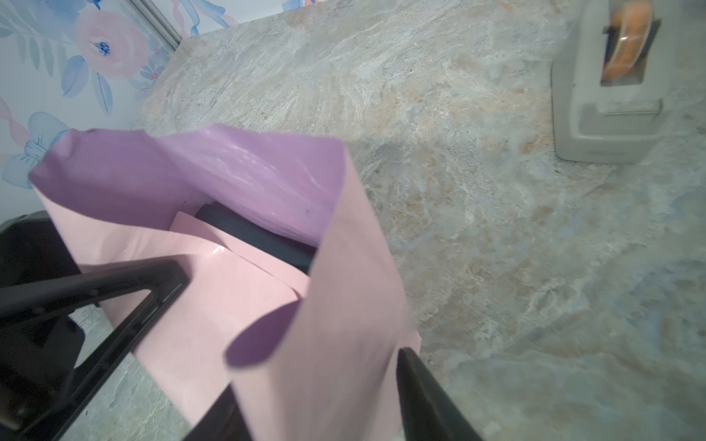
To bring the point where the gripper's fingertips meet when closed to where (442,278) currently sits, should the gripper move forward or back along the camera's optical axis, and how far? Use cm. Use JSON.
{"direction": "forward", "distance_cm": 11.1}

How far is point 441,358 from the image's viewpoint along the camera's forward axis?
0.18 metres

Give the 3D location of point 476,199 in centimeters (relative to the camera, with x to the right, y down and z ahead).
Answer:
(12.6, -1.8, 21.9)

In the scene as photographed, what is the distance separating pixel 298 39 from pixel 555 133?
15.79 inches

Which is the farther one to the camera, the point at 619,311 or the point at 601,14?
the point at 601,14

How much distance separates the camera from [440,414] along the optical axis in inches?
2.46

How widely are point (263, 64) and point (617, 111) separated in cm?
45.9

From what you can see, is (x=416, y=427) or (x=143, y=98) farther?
(x=143, y=98)

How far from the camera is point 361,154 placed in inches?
11.21

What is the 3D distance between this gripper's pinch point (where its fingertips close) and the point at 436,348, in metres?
0.13

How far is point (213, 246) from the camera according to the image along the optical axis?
14.1 cm

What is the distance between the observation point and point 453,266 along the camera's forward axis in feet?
0.67

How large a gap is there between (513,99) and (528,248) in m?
0.14

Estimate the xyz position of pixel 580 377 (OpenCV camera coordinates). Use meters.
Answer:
(0.156, 0.092, 0.155)

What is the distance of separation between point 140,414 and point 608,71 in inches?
20.02

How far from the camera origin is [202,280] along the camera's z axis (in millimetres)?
141

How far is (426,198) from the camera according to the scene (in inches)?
9.30

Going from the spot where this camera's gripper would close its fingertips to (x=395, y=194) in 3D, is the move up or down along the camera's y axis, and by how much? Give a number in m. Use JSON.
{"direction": "up", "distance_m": 0.075}

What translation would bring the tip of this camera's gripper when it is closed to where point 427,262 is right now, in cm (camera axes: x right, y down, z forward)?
(8.2, -1.6, 12.0)

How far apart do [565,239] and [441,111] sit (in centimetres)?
15.9

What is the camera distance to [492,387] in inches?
6.62

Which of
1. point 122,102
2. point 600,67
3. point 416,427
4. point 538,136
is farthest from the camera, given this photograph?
point 122,102

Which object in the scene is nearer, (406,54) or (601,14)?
(601,14)

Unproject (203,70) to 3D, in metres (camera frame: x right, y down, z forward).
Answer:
(-0.271, -0.293, 0.516)

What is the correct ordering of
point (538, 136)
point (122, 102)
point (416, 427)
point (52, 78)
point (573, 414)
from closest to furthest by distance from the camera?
point (416, 427) → point (573, 414) → point (538, 136) → point (52, 78) → point (122, 102)

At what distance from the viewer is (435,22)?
0.32 m

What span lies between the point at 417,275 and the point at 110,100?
0.76 meters
